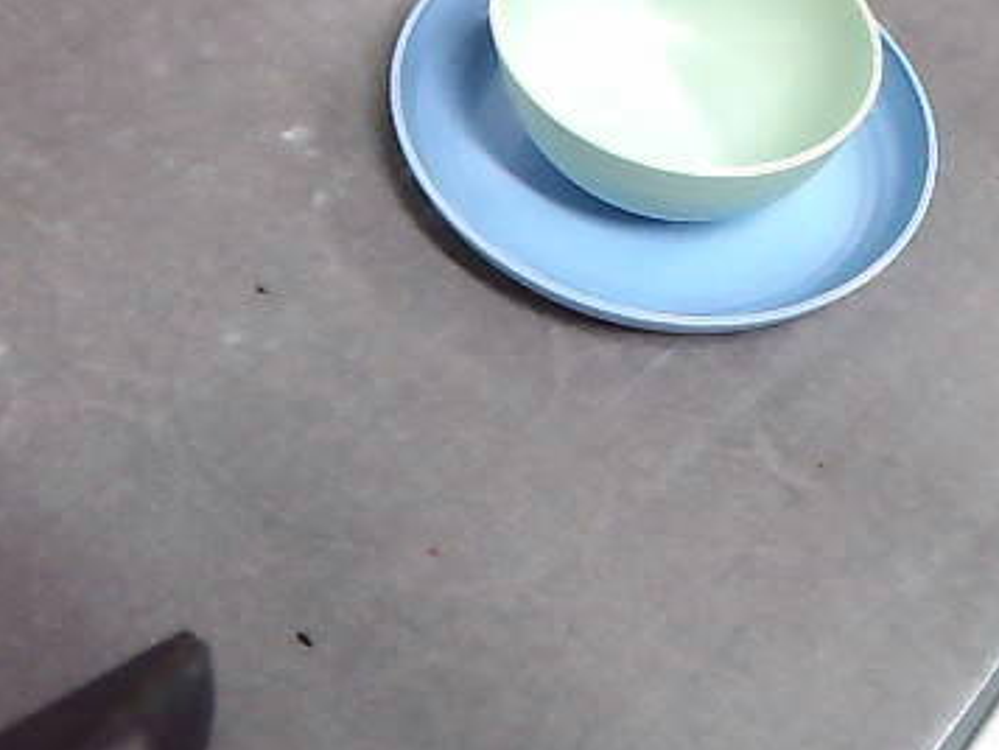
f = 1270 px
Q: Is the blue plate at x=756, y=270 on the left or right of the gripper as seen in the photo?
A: Right.
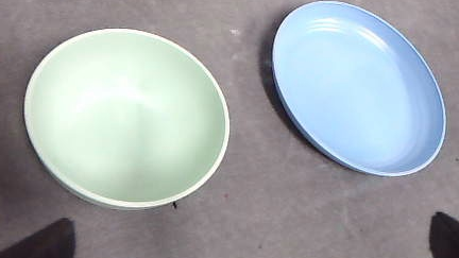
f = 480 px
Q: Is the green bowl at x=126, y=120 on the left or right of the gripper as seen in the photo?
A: Left.
